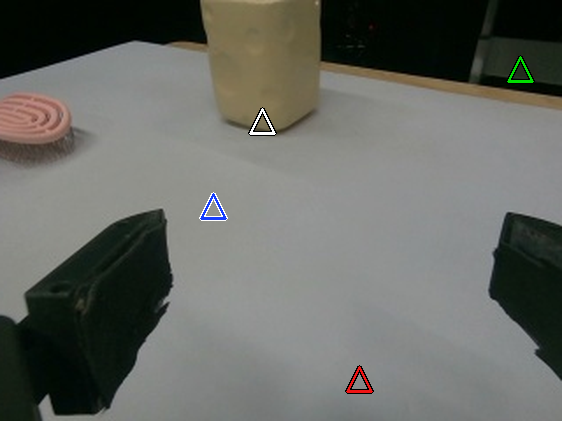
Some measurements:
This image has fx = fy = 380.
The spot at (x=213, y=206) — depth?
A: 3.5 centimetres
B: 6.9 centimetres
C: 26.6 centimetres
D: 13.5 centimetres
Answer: C
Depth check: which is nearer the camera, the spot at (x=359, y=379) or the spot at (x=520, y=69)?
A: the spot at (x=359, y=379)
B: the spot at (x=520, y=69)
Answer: A
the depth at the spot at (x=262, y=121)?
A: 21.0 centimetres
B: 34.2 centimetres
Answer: B
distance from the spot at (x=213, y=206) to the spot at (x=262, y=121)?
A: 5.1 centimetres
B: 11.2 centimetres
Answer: B
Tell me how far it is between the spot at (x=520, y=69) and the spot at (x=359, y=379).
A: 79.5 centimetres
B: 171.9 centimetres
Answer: B
